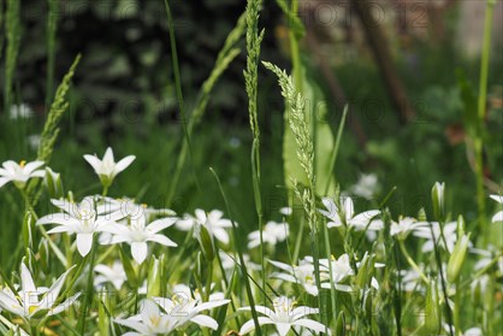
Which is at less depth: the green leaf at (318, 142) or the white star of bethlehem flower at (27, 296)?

the white star of bethlehem flower

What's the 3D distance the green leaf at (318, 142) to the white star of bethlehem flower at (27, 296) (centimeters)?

38.1 centimeters

